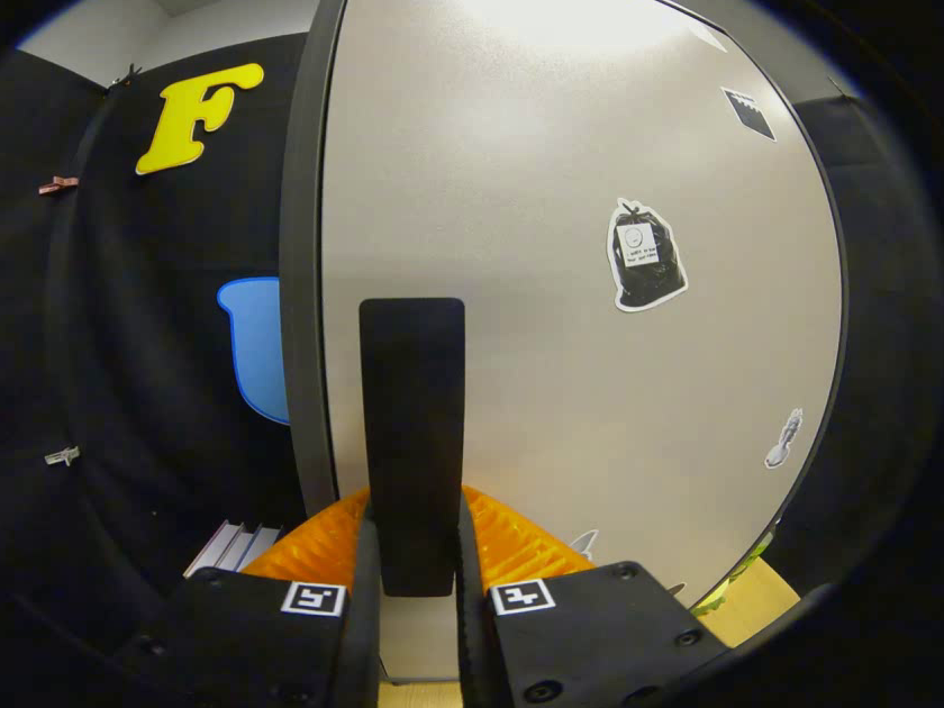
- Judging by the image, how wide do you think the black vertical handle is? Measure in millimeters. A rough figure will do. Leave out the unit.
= 27
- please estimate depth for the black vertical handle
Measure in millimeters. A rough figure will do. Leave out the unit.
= 93
